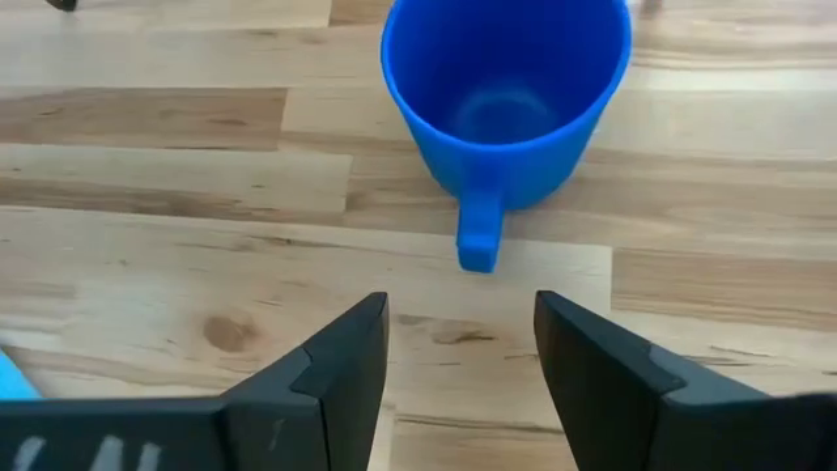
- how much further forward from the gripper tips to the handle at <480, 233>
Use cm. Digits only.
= 4.5
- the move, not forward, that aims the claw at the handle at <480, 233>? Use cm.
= right by 0.8, up by 0.4
